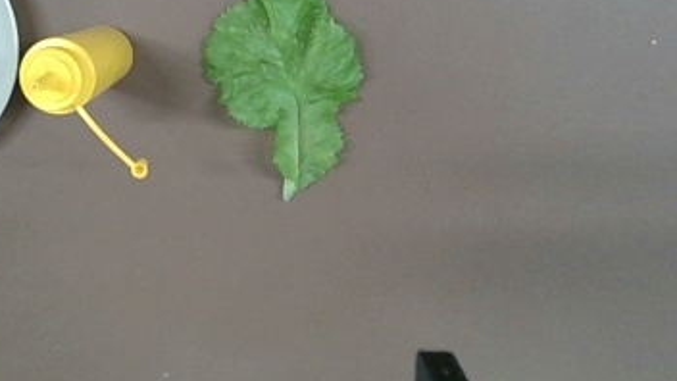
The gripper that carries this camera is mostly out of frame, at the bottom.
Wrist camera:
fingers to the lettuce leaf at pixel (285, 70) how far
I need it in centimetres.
42.4 cm

